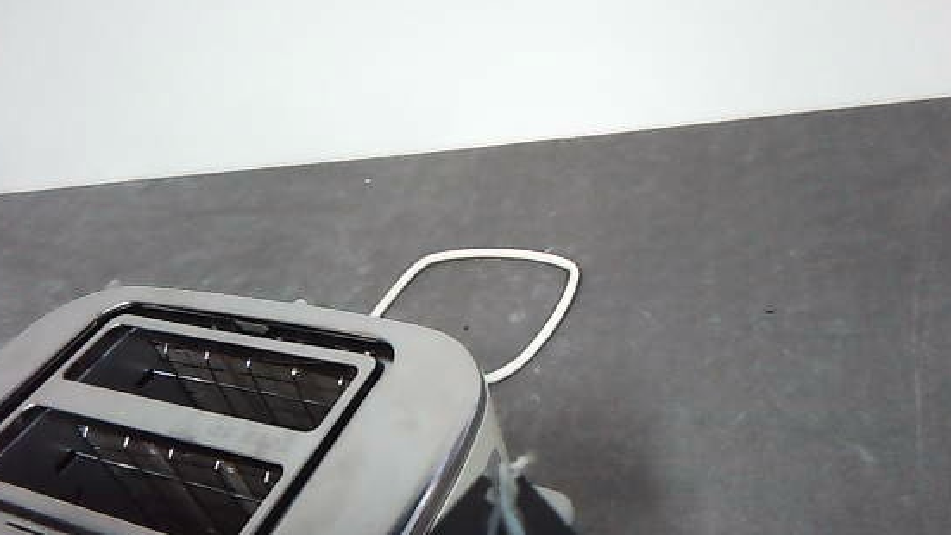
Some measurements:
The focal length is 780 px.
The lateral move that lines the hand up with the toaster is 14cm left.
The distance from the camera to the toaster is 32cm.
